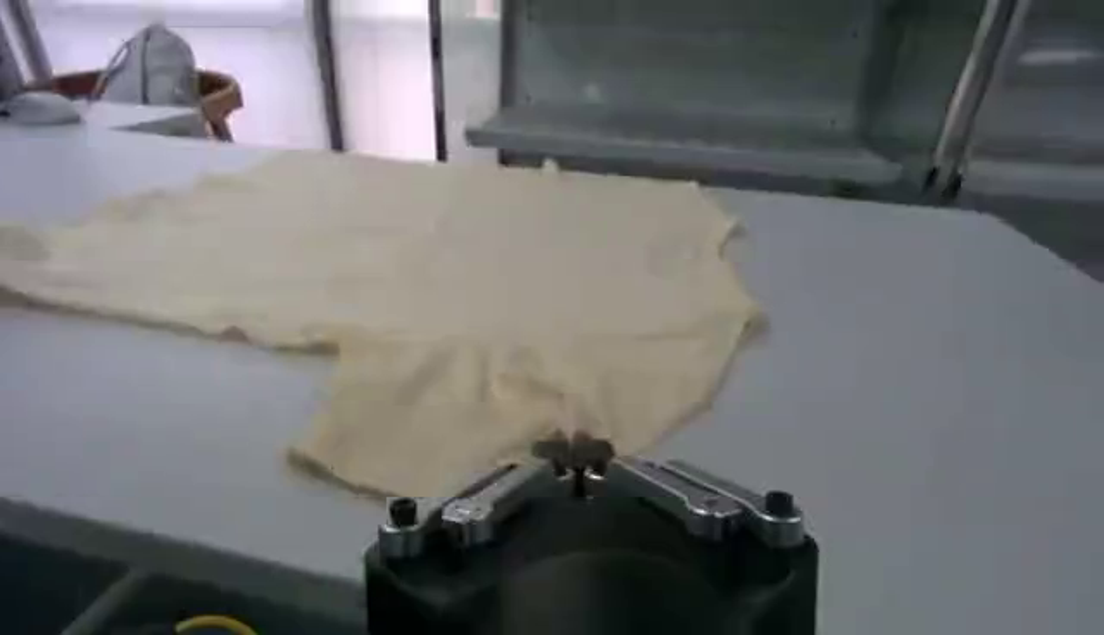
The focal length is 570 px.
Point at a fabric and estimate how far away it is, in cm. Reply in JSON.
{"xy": [526, 302], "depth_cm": 39.2}
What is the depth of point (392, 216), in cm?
54.1
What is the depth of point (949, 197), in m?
1.012
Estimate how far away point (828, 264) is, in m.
0.477
